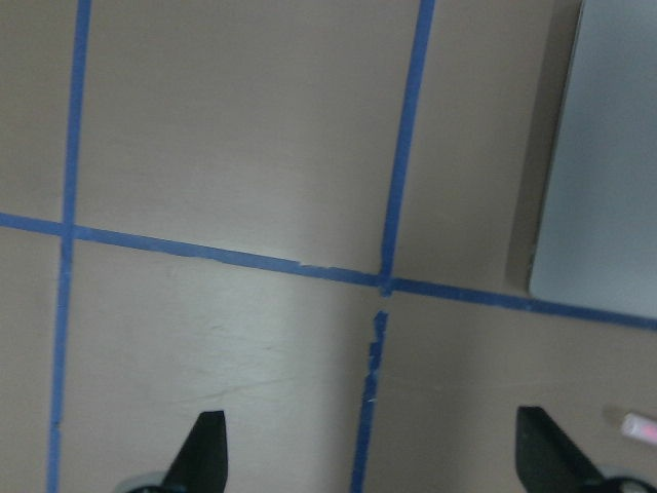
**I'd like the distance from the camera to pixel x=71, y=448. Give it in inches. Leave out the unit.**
14.3

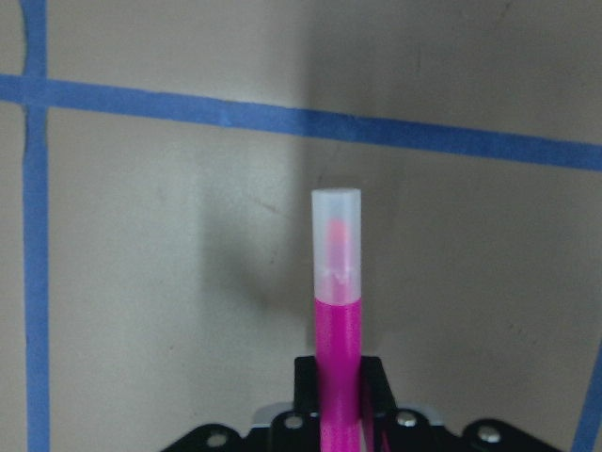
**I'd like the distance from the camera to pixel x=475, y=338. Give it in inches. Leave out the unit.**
7.3

